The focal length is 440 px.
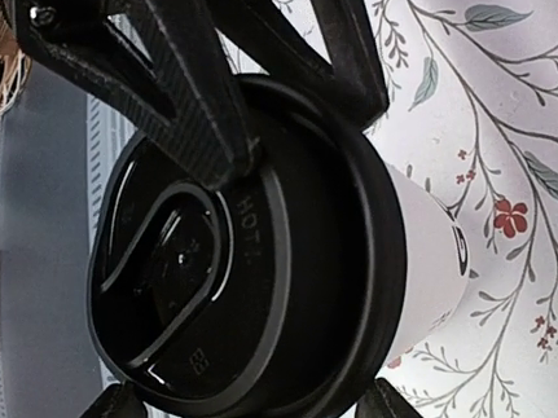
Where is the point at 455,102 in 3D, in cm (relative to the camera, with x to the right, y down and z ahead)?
(7.8, -4.5, 18.0)

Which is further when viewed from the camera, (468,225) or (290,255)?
(468,225)

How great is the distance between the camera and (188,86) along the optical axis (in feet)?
0.223

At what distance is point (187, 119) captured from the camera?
73 millimetres

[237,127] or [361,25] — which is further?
[361,25]

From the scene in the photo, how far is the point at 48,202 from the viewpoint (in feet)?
1.477

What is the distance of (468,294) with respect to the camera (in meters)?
0.168

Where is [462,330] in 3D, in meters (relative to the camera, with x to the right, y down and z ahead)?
(0.076, 0.050, 0.167)

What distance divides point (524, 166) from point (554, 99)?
30 millimetres

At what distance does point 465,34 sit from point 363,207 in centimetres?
14.6

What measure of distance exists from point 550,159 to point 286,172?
0.131 m

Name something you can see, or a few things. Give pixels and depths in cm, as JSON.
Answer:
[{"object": "black lid", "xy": [307, 258], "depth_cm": 7.2}]

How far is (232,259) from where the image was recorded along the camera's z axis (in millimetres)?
81

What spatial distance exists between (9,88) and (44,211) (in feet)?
1.119

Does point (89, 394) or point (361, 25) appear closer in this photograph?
point (361, 25)

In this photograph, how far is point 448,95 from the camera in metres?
0.182

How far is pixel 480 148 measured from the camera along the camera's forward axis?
6.72 inches

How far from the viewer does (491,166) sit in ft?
0.548
